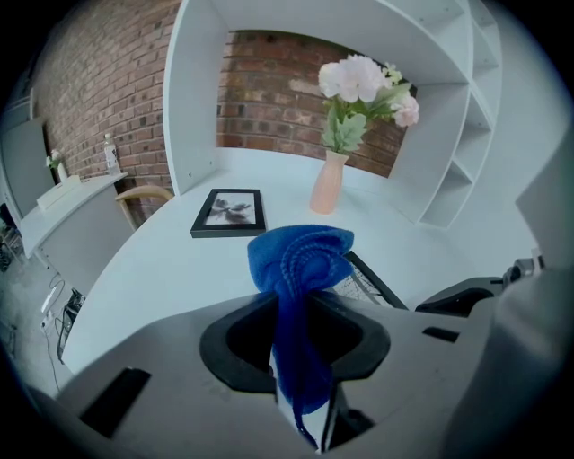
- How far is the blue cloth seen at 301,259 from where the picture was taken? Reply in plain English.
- About 0.105m from the camera.
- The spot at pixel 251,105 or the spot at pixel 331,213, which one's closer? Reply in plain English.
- That would be the spot at pixel 331,213.
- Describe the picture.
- A gripper holds a blue cloth over a white desk with picture frames and a vase of flowers, in front of a brick wall and white shelves.
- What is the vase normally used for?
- Holding flowers
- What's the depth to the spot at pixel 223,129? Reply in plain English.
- Its depth is about 0.415m.
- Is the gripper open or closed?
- The gripper is closed on a blue cloth.
